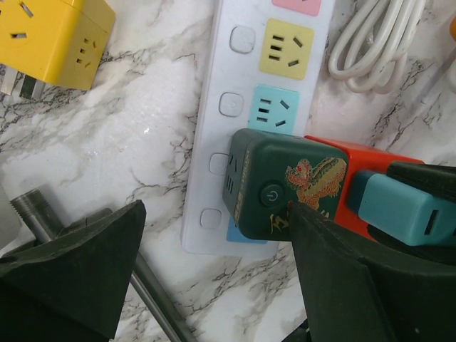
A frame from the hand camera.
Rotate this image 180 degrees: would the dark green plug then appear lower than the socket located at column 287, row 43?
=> No.
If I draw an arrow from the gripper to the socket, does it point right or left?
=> Right.
